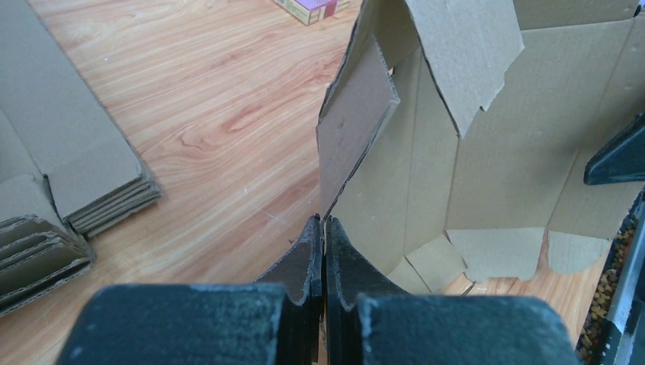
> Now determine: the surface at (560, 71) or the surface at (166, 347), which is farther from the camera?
The surface at (560, 71).
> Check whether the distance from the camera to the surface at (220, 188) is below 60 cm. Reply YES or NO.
YES.
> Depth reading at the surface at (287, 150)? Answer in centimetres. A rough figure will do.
32 cm.
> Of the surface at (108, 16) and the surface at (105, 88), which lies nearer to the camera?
The surface at (105, 88).
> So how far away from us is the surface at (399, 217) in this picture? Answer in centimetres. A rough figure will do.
24 cm.
